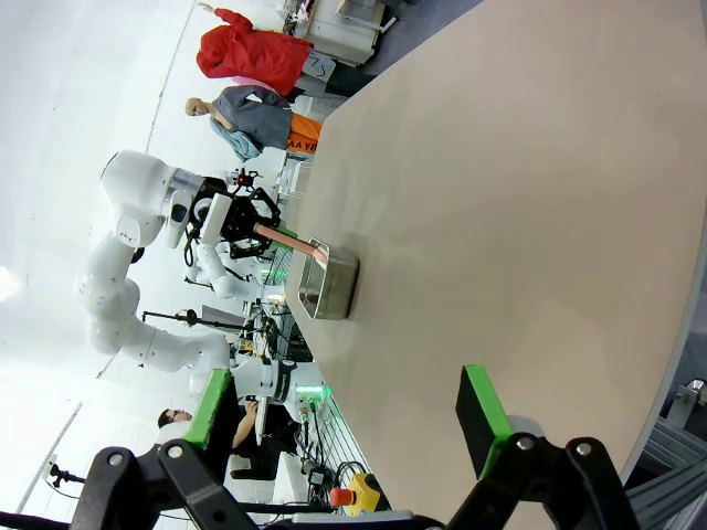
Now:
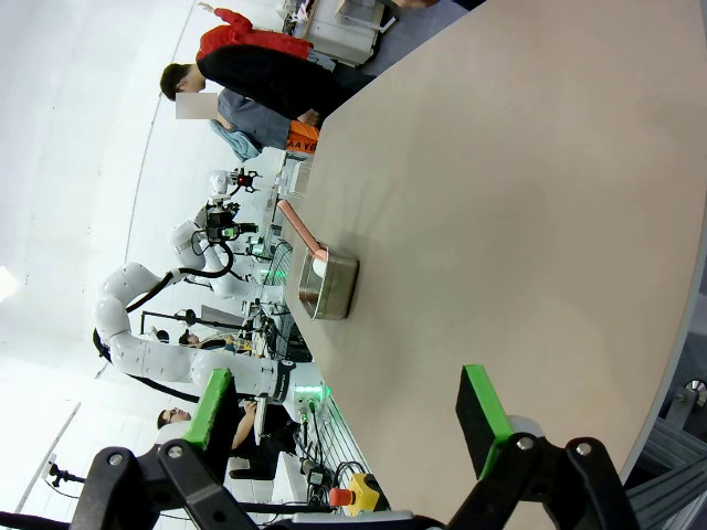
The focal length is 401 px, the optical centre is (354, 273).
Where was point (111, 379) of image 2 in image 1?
[112, 379]
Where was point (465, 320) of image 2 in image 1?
[465, 320]
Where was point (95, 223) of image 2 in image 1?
[96, 223]
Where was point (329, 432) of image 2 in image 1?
[330, 432]
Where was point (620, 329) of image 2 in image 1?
[621, 328]
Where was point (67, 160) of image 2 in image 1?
[68, 161]
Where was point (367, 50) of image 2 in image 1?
[367, 49]
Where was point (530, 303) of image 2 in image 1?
[531, 302]
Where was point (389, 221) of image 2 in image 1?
[389, 220]
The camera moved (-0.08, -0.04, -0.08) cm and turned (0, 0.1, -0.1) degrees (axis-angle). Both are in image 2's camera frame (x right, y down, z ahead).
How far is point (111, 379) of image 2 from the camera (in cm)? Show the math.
Same point in image 1: (112, 379)
Lens distortion: too large to triangulate
Estimated depth ≈ 399.8 cm
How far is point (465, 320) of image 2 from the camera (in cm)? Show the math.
Same point in image 1: (465, 320)
Lens distortion: small
Without the rotation = (465, 320) rotated by (0, -0.1, 0.1) degrees = (464, 320)
Parallax in x = 464 - 465 = -1 px, too small to triangulate
Estimated depth ≈ 35.5 cm
